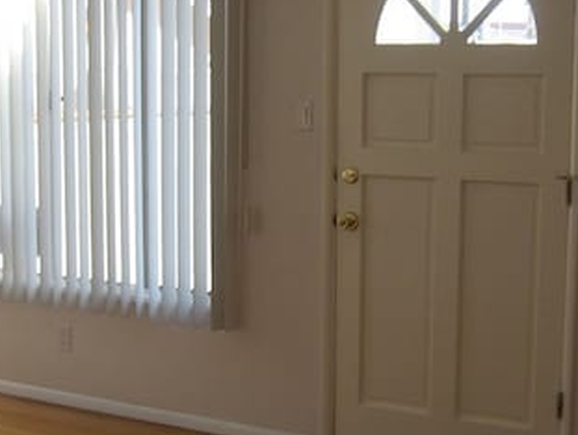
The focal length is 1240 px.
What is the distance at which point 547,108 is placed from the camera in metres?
4.28

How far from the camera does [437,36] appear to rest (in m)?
4.45

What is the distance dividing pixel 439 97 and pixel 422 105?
70mm

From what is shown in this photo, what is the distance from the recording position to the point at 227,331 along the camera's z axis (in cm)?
500

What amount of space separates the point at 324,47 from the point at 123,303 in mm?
1394

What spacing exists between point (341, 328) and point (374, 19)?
1163 millimetres

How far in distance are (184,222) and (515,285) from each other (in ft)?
4.49

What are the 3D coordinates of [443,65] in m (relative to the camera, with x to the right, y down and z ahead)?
(0.55, -0.54, 4.44)

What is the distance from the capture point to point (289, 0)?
4742mm

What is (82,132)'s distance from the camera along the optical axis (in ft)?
17.1

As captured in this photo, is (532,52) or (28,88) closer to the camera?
(532,52)

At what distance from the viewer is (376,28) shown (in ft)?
15.0

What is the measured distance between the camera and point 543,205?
432 centimetres

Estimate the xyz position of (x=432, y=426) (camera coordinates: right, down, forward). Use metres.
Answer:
(0.53, 0.78, 4.59)

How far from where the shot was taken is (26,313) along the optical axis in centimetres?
557

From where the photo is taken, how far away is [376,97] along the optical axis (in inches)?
181

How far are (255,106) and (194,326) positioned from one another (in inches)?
36.4

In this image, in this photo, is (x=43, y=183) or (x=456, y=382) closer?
(x=456, y=382)

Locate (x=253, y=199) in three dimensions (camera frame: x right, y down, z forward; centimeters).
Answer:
(-14, -7, 488)

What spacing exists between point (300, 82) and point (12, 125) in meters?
1.41
